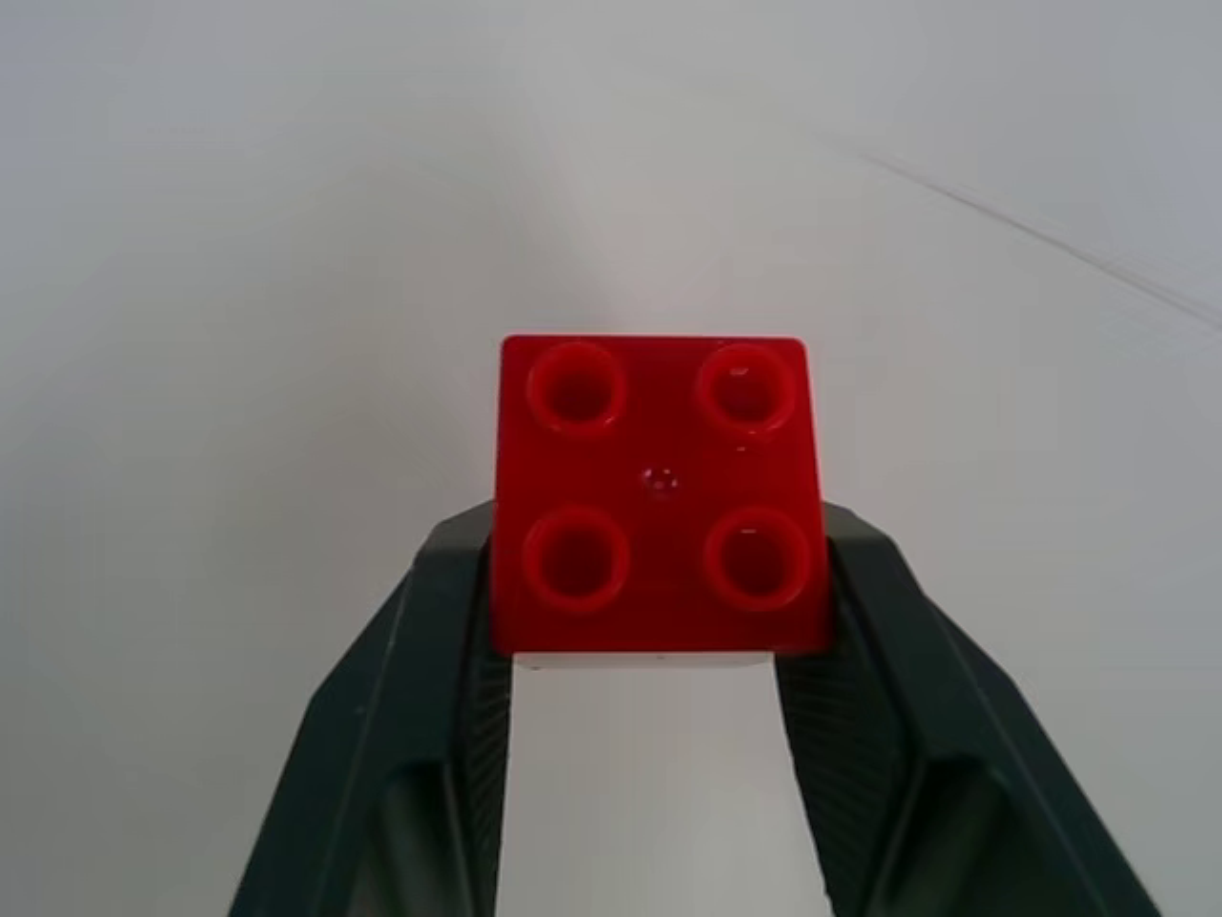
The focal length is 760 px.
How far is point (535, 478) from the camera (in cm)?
7.4
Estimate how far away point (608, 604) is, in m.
0.07
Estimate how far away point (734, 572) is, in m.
0.07
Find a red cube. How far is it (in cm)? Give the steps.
Location: (659, 520)
Edge pixels: (497, 494), (818, 494)
Size in pixels = 818 − 497 = 321 px
Real size ≈ 3.1 cm
Depth = focal length × real size / size in pixels = 760 × 3.1 / 321 = 7.3 cm
